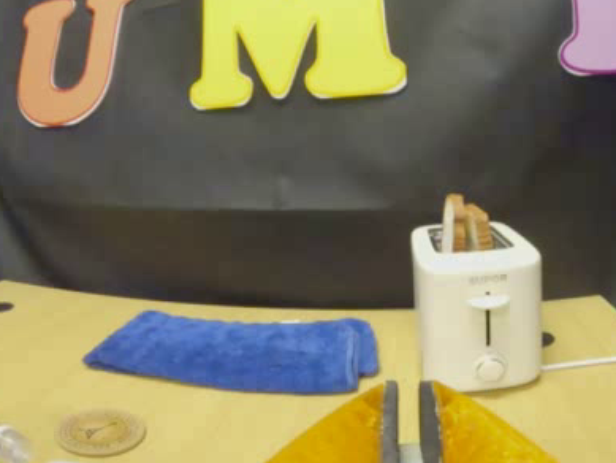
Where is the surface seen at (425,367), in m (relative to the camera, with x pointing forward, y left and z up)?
(0.486, -0.110, -0.151)

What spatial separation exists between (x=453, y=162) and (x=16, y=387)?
632 millimetres

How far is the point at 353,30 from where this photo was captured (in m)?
0.648

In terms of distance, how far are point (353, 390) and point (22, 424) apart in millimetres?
356

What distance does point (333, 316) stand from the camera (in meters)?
0.726

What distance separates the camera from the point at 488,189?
62.4 centimetres

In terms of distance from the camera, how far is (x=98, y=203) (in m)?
0.862

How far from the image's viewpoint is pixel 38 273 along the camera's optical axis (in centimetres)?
101.0

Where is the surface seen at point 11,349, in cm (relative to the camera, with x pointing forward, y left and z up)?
(64.5, 43.4, -19.6)

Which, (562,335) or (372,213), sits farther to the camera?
(372,213)

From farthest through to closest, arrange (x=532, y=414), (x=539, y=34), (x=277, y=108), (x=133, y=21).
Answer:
(x=133, y=21) → (x=277, y=108) → (x=539, y=34) → (x=532, y=414)

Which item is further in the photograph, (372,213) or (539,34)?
(372,213)

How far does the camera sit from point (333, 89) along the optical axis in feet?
2.218

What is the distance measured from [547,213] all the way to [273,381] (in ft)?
1.326

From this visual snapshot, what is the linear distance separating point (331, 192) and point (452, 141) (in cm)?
17.9

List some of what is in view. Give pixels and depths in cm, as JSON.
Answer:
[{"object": "folded blue cloth", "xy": [235, 351], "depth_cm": 62.3}]

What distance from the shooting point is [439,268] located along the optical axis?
441 mm

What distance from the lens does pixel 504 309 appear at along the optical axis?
0.430 m
